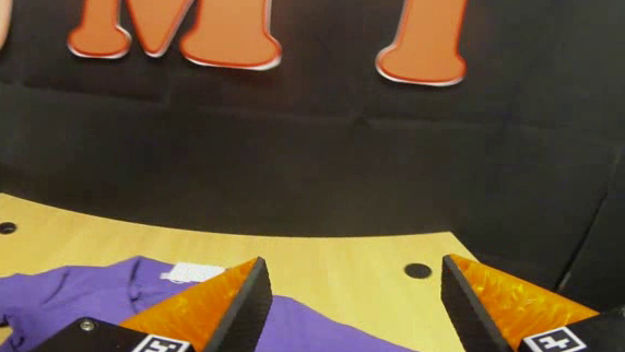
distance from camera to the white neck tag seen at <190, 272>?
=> The photo places the white neck tag seen at <190, 272> at a depth of 0.541 meters.
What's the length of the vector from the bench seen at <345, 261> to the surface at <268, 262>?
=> Straight-line distance, the bench seen at <345, 261> to the surface at <268, 262>: 0.142 meters.
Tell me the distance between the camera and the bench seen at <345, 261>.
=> Relative to the camera, the bench seen at <345, 261> sits at a depth of 0.642 meters.
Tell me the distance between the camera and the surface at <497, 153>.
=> The camera is separated from the surface at <497, 153> by 0.621 meters.
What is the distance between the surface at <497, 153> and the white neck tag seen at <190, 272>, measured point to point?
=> The segment joining the surface at <497, 153> and the white neck tag seen at <190, 272> has a length of 0.611 meters.
